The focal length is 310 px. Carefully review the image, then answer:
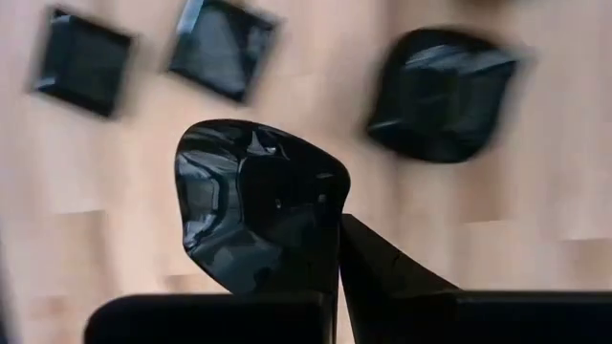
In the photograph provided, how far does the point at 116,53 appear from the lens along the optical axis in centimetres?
21.5

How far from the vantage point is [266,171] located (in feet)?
0.364

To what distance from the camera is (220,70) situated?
8.46 inches

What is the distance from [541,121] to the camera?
0.215 m

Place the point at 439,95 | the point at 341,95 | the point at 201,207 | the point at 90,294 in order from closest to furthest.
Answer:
the point at 201,207
the point at 439,95
the point at 341,95
the point at 90,294

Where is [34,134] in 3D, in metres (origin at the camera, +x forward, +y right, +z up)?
(0.233, -0.212, 0.029)

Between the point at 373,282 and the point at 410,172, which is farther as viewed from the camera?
the point at 410,172

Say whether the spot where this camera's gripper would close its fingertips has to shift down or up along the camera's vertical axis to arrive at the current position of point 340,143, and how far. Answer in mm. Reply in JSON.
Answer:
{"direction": "up", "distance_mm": 39}

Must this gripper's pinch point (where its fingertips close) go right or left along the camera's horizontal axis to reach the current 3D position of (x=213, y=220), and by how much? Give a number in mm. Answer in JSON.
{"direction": "left", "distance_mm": 48}

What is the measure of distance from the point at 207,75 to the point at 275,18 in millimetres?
62

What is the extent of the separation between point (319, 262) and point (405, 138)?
152 millimetres

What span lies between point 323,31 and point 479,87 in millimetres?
110

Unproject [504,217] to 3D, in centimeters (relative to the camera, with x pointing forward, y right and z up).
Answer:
(22.3, 14.0, -3.3)

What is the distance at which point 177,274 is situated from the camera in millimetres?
247

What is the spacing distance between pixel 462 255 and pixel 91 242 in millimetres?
290

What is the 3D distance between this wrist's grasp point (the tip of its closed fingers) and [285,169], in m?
0.028

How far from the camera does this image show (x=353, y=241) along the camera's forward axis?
0.268 feet

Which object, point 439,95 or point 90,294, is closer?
point 439,95

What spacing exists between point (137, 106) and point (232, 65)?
8.0cm

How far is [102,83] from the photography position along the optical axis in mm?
218

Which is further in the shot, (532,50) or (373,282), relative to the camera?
(532,50)

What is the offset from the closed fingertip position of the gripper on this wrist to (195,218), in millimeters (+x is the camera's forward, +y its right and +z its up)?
(9, -55, 1)

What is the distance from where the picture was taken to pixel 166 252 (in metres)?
0.244

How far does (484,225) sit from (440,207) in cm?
3.4

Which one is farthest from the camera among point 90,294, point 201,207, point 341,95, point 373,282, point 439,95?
point 90,294

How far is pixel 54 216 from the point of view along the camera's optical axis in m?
0.245

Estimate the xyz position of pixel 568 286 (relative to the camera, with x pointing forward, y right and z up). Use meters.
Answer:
(0.228, 0.191, -0.085)
